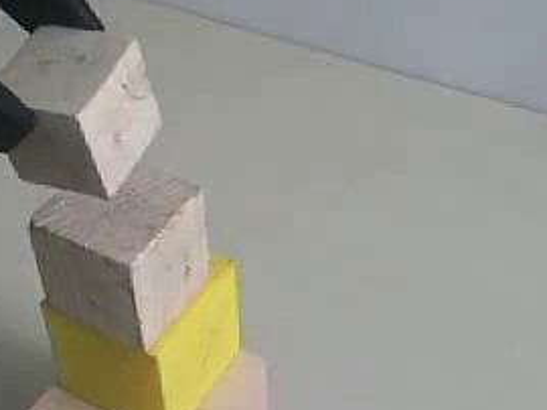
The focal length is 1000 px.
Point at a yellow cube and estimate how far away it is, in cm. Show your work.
Location: (152, 388)
Endpoints: (62, 383), (240, 336)
Size in the image = √((240 - 62)² + (383 - 336)²) = 184 px
Physical size ≈ 8.3 cm
Depth = focal length × physical size / size in the image = 1000 × 8.3 / 184 = 45.1 cm
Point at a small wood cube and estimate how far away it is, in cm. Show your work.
Location: (86, 84)
Endpoints: (72, 189), (87, 31)
Size in the image = √((87 - 72)² + (189 - 31)²) = 159 px
Physical size ≈ 5.3 cm
Depth = focal length × physical size / size in the image = 1000 × 5.3 / 159 = 33.3 cm
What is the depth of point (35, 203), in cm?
68.4
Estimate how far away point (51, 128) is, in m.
0.320
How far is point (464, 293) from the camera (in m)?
0.603
